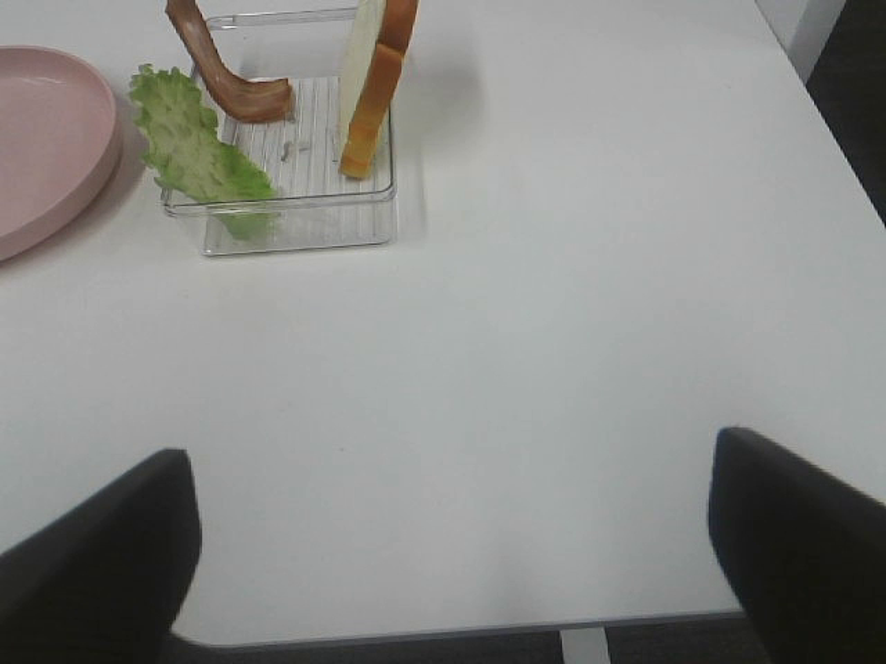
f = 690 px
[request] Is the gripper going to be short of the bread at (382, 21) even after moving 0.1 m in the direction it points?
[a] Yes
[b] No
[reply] a
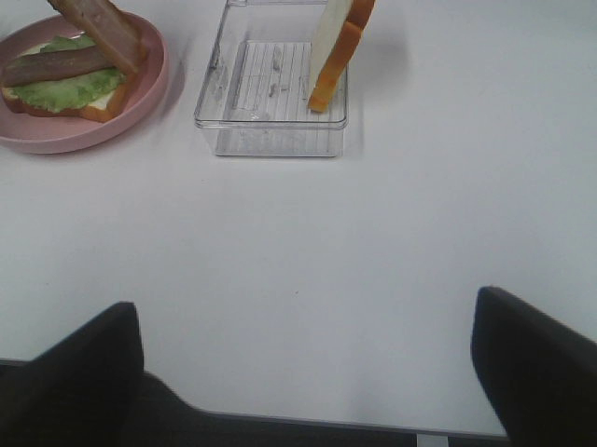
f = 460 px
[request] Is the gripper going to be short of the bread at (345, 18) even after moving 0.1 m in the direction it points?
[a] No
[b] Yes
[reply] b
